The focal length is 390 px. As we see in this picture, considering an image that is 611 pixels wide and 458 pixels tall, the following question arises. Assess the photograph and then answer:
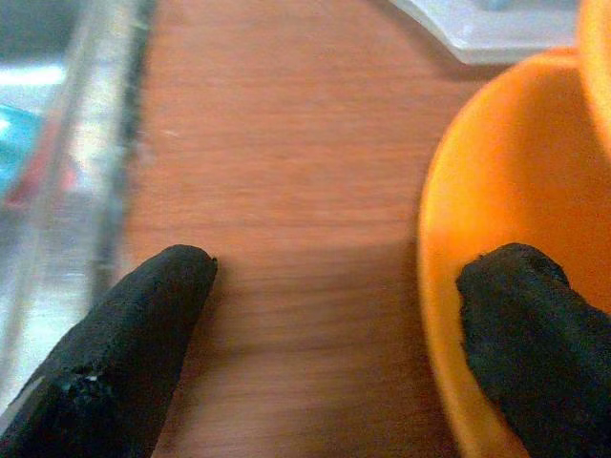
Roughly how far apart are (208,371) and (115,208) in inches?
2.31

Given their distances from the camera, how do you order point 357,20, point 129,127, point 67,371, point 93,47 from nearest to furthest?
1. point 67,371
2. point 129,127
3. point 93,47
4. point 357,20

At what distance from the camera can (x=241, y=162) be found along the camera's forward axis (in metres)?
0.137

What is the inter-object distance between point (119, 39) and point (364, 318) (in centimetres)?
16.7

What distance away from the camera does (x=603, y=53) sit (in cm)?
8.3

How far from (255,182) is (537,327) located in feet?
0.304

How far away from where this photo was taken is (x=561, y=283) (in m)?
0.073

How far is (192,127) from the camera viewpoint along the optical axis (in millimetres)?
147

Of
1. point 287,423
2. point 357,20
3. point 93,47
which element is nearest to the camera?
point 287,423

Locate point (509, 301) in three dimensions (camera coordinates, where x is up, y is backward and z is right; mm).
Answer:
(-15, -75, 40)

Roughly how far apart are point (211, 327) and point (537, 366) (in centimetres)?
7.4

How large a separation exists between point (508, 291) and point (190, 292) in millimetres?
66

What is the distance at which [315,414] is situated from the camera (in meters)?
0.090

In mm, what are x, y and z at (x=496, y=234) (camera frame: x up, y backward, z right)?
(-3, -110, 55)

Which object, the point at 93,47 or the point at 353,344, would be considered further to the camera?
the point at 93,47

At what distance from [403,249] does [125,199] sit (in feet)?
0.290

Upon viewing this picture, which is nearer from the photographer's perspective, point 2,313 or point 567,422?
point 567,422

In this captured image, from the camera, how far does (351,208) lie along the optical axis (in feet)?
0.415

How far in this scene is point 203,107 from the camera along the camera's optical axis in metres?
0.155

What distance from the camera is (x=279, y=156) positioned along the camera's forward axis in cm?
14.0

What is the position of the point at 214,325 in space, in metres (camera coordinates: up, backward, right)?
(-0.027, -0.101, -0.024)

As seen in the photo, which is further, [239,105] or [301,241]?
[239,105]

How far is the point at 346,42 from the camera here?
191 millimetres
